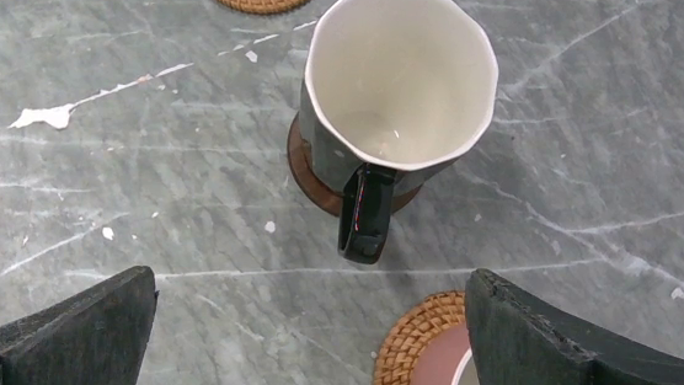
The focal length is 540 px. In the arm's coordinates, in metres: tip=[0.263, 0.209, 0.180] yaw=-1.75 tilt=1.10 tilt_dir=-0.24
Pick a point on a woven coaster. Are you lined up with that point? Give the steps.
Woven coaster: pixel (401, 365)
Spot straight below the gripper: (290, 312)
Offset right in the image ≈ 0.066 m
Offset up in the image ≈ -0.031 m
Image right, in the arm's axes = (cos(yaw), sin(yaw)) = (cos(-1.75), sin(-1.75)) = (-0.178, -0.984)
Image up, in the arm's axes = (-sin(yaw), cos(yaw)) = (0.984, -0.178)
Move = offset right × image right + offset up × image up = 0.066 × (-0.178, -0.984) + (-0.031) × (0.984, -0.178) = (-0.042, -0.059) m
Target = tip + move = (0.263, 0.209) + (-0.042, -0.059) = (0.221, 0.150) m
Length of the move = √((-0.042)² + (-0.059)²) = 0.072 m
Lined up (within 0.02 m)? 0.072 ≥ 0.02, so no
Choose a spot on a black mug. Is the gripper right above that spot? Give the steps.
Black mug: pixel (401, 76)
Spot straight below the gripper: (290, 312)
Offset right in the image ≈ 0.055 m
Offset up in the image ≈ 0.121 m
Image right, in the arm's axes = (cos(yaw), sin(yaw)) = (cos(-1.75), sin(-1.75)) = (-0.178, -0.984)
Image up, in the arm's axes = (-sin(yaw), cos(yaw)) = (0.984, -0.178)
Move = offset right × image right + offset up × image up = 0.055 × (-0.178, -0.984) + 0.121 × (0.984, -0.178) = (0.109, -0.076) m
Target = tip + move = (0.263, 0.209) + (0.109, -0.076) = (0.372, 0.133) m
Length of the move = √(0.109² + (-0.076)²) = 0.133 m
Lined up (within 0.02 m)? 0.133 ≥ 0.02, so no
